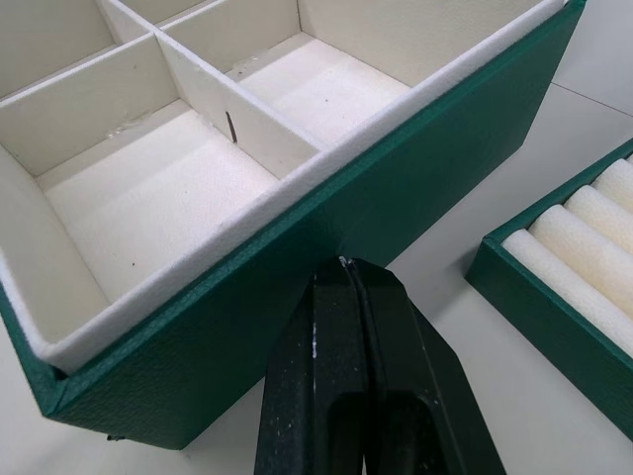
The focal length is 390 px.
Operator: Out of point column 266, row 405 and point column 153, row 437, which one is the farther away?
Robot: point column 153, row 437
Operator: Straight-line distance, point column 38, row 43 to point column 266, row 405? A rough figure will do. Don't use digits.
Robot: twenty-four centimetres
Operator: Point column 309, row 19 and point column 153, row 437: distance? A rough figure will do. Don't use digits.
Robot: twenty centimetres
Operator: i need the depth for point column 552, row 334
A rough figure will do. Don't use digits.
Robot: ten centimetres
Operator: When you look at this photo, can you tell me which of the two, point column 209, row 138 or point column 309, row 19, is positioned farther away from the camera that took it?
Robot: point column 309, row 19
Operator: Tell me by how much point column 38, row 43 is farther from the camera than point column 372, row 293. A rough figure will do. Don't use digits.
Robot: thirteen centimetres
Operator: What is the direct line distance between point column 209, row 138 and point column 372, row 293? A rough figure will do. Don't use digits.
Robot: thirteen centimetres
